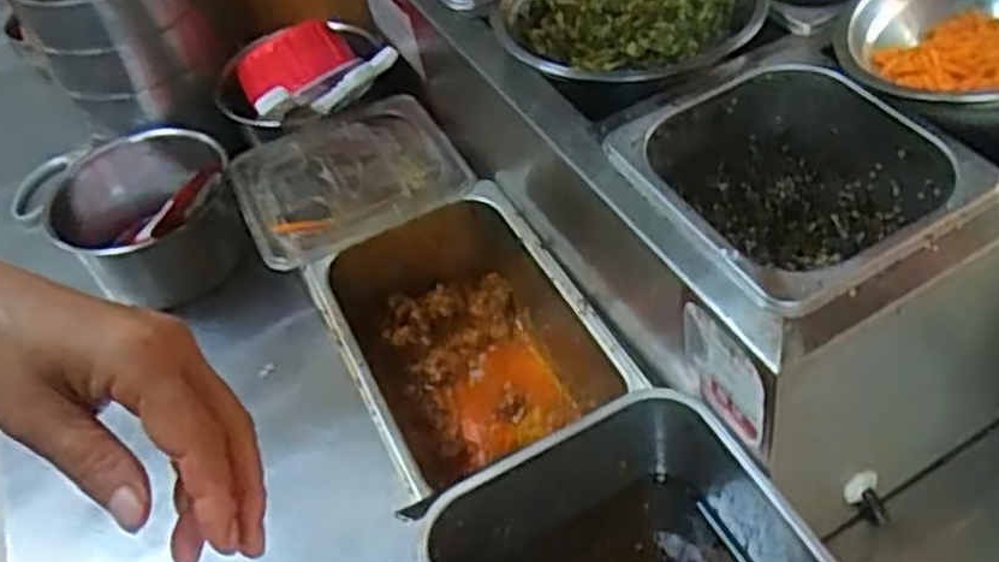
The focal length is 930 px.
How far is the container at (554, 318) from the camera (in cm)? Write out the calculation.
Opposite edges: (368, 413), (587, 300)
Actual size ≈ 17.8 cm
Apparent size = sqrt((587 - 368)^2 + (413 - 300)^2) = 246 px
Depth = focal length * actual size / apparent size = 930 * 17.8 / 246 = 67.3 cm
